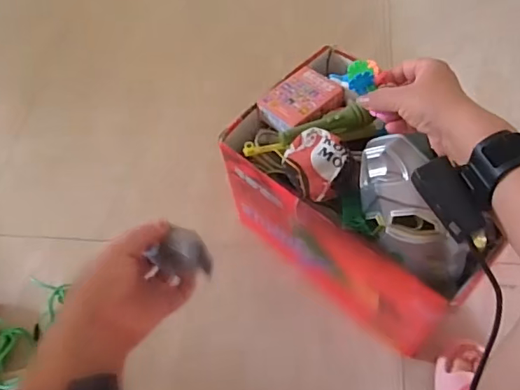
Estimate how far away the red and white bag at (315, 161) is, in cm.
67.2
